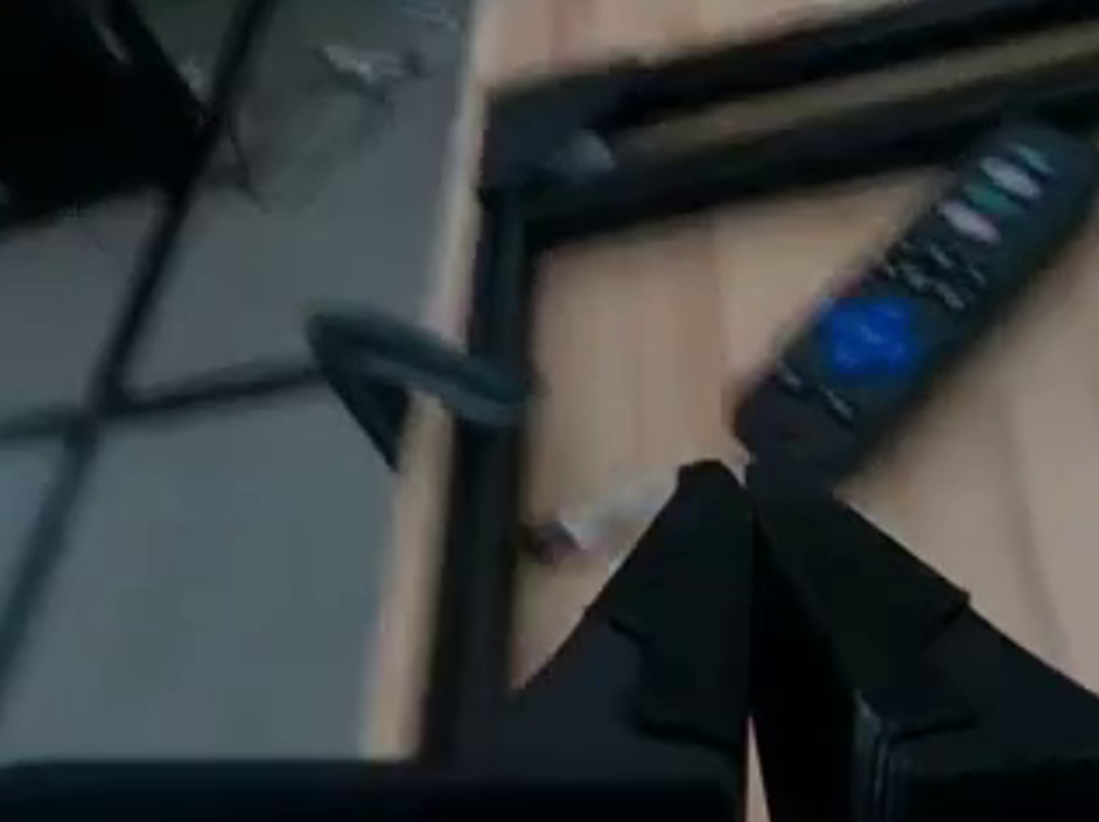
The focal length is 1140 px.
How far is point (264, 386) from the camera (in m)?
1.65
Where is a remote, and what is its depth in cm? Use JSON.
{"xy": [925, 288], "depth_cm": 30.7}
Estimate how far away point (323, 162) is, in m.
1.99
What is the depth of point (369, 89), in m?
2.11
